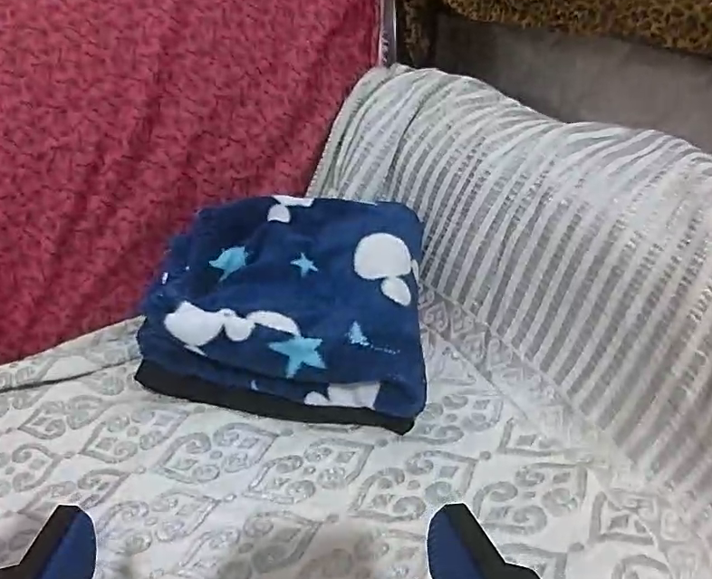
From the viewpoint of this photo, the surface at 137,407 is 52cm away.
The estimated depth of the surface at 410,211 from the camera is 61cm.
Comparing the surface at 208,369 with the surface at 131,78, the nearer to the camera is the surface at 208,369.
